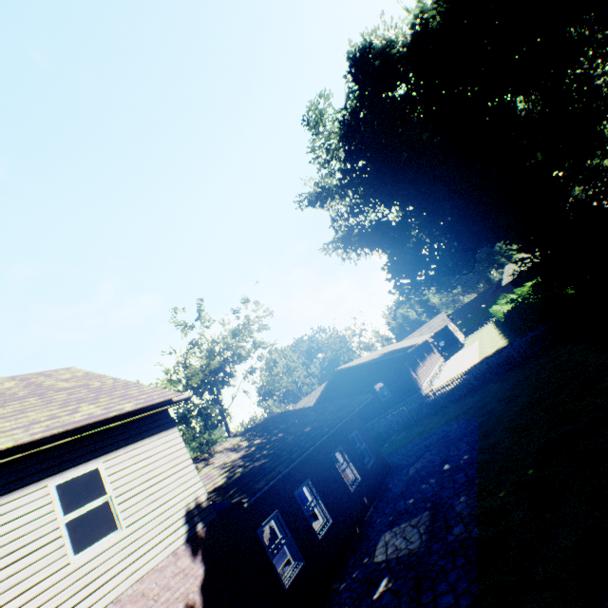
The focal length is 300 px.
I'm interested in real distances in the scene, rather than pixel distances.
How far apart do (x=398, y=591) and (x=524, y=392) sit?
10.4 m

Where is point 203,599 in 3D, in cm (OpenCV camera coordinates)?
(-223, 660, 678)

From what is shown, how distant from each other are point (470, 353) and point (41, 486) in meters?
40.2

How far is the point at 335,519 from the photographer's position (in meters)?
10.9

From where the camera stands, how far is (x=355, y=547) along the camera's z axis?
10242 millimetres

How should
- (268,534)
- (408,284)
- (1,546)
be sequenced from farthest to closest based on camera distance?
(408,284)
(268,534)
(1,546)

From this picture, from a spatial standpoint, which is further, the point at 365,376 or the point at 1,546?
the point at 365,376

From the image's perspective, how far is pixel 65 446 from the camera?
22.3ft

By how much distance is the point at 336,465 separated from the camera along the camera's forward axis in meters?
12.8

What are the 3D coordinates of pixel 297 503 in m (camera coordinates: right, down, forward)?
(-0.21, 6.70, 10.18)

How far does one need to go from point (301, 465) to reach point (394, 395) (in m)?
18.0

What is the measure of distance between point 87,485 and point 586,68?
39.2 metres

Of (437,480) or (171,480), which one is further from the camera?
(437,480)

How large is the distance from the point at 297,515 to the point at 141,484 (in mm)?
5180

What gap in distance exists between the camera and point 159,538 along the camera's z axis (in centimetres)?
693

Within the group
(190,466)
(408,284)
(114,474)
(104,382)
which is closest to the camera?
(114,474)

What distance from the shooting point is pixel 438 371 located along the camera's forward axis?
37.1 m

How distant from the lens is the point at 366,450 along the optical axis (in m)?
15.2

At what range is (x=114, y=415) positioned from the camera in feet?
25.2

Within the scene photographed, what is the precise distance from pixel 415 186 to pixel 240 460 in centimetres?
2538

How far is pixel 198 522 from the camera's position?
25.2ft

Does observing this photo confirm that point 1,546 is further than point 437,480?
No

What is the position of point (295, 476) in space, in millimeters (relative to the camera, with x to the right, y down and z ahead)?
(-289, 6173, 10883)
